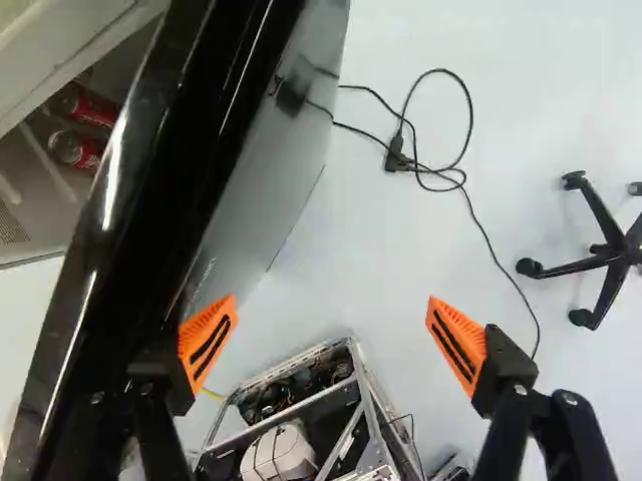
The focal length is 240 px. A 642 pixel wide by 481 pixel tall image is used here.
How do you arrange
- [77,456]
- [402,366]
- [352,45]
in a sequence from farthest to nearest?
[402,366]
[352,45]
[77,456]

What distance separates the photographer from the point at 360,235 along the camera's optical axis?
91.7cm

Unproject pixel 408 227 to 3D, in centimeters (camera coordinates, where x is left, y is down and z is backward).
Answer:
(-30.3, -8.1, -92.6)

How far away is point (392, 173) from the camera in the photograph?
2.908 ft

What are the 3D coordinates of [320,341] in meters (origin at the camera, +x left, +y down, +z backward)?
(0.040, 0.376, -0.977)

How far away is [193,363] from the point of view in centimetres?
12.4

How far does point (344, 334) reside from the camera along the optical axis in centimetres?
98.0

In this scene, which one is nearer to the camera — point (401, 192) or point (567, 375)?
point (401, 192)

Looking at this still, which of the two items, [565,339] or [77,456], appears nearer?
[77,456]

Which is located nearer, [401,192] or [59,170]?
[59,170]

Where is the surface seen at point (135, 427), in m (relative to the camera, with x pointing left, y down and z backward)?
(0.074, 0.068, -0.089)

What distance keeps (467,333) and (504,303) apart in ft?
3.658

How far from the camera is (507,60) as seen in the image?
83.8 centimetres

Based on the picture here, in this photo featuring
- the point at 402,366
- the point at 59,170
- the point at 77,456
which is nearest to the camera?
the point at 77,456

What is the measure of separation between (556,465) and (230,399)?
105.1 cm

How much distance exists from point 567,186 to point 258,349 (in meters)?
1.365

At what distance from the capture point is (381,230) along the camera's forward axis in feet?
3.017

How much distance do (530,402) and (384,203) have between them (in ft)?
2.775

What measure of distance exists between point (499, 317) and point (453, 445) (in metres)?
0.664

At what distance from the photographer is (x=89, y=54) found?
8.12 inches

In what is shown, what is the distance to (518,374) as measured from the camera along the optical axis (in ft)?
0.364

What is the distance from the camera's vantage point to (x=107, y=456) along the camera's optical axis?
0.298 feet

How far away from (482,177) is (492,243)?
26.3 centimetres
